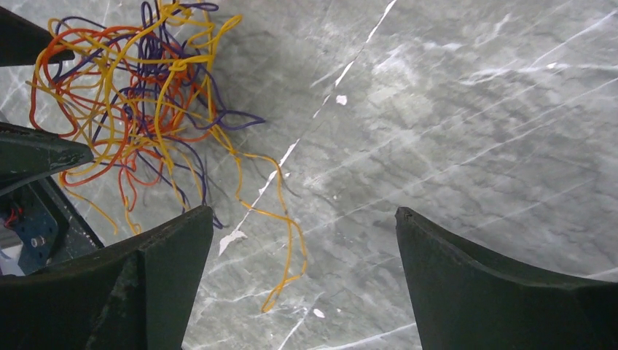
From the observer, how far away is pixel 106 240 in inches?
12.13

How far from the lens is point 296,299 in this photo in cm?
22.2

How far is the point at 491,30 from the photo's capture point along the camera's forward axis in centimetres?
15.7

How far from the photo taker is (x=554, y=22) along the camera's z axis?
0.479 feet

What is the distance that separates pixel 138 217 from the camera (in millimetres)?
284

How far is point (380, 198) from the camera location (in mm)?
189

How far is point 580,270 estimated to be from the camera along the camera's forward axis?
0.498 ft

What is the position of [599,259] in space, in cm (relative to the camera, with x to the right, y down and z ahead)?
(13.5, 4.1, 14.8)

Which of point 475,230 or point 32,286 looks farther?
point 475,230

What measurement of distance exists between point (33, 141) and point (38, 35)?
84mm

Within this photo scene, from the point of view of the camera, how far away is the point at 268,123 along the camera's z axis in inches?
8.51

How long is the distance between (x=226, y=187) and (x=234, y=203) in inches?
0.55

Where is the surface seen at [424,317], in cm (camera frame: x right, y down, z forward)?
(3.8, 5.0, 10.9)

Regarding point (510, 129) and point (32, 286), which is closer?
point (32, 286)

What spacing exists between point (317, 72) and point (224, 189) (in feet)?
0.361

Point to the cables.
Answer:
(138, 95)

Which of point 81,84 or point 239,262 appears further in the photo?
point 81,84

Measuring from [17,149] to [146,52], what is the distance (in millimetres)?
127
